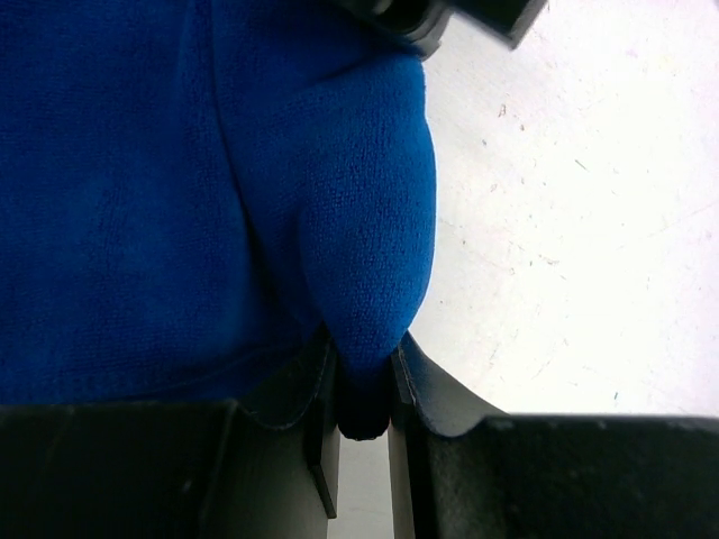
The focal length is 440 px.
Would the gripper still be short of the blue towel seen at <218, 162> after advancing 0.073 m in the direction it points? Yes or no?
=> no
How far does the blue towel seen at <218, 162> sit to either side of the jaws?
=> left by 0.05 m
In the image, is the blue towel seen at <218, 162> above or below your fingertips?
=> above
